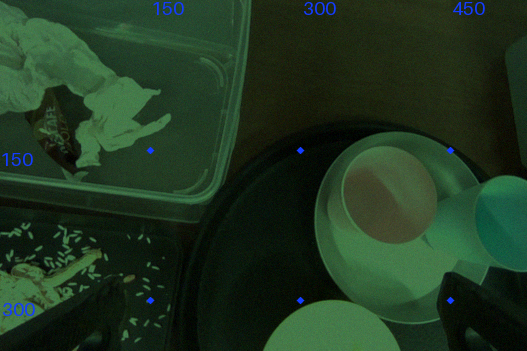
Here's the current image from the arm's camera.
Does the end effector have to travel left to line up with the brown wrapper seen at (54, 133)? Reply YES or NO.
YES

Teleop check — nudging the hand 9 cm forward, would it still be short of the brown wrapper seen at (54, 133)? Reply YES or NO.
YES

